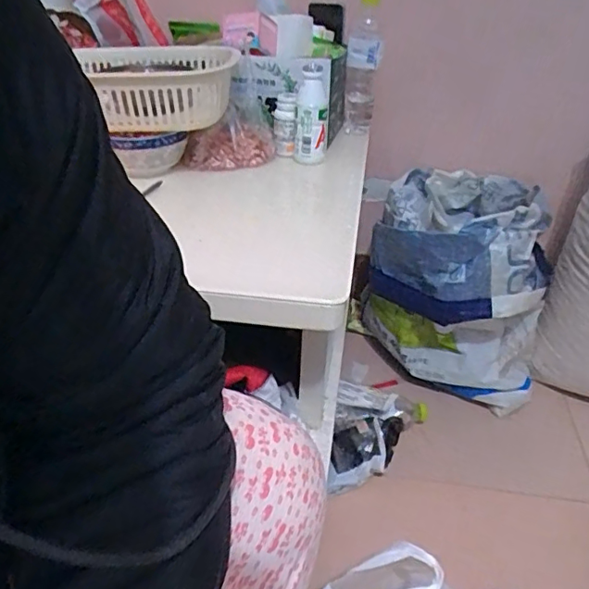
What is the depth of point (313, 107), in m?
0.866
